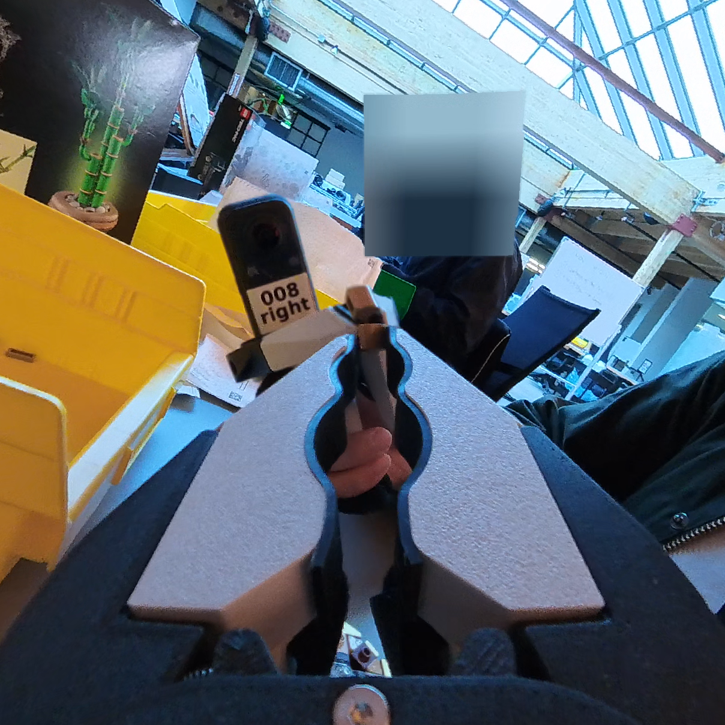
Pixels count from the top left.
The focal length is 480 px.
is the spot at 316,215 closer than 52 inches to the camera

yes

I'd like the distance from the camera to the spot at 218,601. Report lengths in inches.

2.5 inches

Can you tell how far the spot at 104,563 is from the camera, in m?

0.070 meters

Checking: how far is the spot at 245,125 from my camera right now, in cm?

125.6 centimeters

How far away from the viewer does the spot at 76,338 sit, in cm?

35.0 centimeters

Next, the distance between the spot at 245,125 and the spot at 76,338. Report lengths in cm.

107.9 centimeters

